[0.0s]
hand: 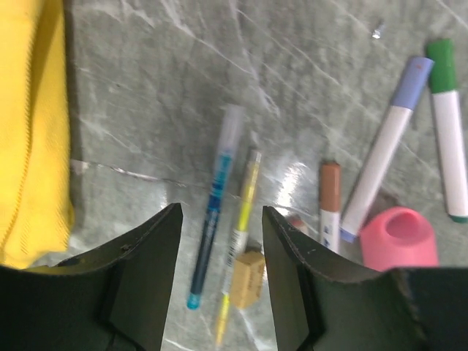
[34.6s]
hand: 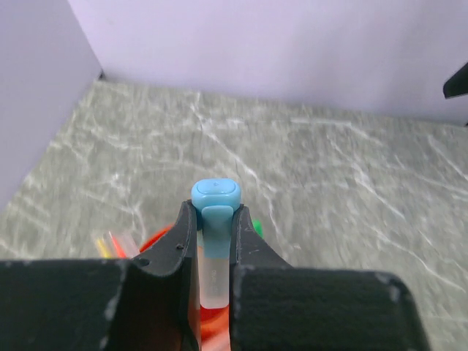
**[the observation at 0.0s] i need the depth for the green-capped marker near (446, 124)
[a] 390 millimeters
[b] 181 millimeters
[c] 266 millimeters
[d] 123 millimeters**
[b] 181 millimeters

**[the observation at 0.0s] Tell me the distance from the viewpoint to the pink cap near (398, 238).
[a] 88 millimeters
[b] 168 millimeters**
[b] 168 millimeters

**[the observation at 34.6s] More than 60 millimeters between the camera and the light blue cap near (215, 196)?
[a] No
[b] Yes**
[b] Yes

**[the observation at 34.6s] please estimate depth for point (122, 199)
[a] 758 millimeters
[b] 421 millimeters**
[b] 421 millimeters

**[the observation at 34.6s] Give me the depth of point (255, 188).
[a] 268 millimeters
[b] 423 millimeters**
[b] 423 millimeters

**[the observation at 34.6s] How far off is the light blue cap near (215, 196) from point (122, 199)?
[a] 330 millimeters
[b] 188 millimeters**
[a] 330 millimeters

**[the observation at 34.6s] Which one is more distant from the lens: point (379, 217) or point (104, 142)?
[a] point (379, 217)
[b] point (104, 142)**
[b] point (104, 142)

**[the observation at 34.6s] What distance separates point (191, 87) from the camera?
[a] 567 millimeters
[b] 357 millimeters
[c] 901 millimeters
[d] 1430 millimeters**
[a] 567 millimeters

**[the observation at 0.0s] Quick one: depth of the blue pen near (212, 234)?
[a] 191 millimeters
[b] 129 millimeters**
[a] 191 millimeters

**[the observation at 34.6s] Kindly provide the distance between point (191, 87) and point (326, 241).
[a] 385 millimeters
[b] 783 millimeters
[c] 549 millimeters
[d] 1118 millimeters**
[a] 385 millimeters

